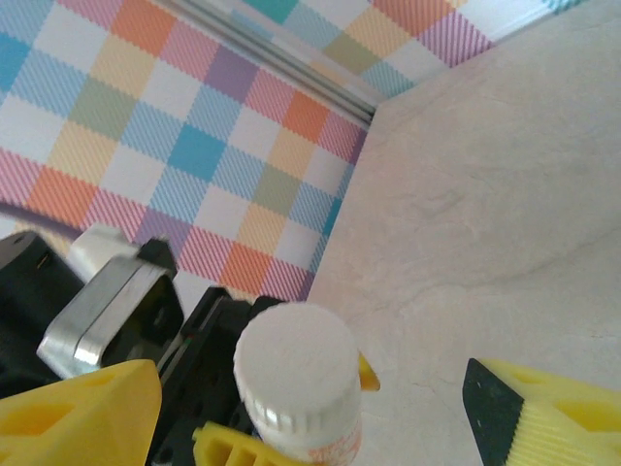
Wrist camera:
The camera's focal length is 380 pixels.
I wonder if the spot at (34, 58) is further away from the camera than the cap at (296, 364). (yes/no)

Yes

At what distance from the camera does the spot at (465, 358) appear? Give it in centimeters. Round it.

Somewhere near 39 cm.

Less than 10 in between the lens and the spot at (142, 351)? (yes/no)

Yes

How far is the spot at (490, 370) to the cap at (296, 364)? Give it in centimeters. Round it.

Around 6 cm.

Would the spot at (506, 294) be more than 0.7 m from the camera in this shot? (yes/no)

No

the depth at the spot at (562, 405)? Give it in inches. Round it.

I'd estimate 3 in.

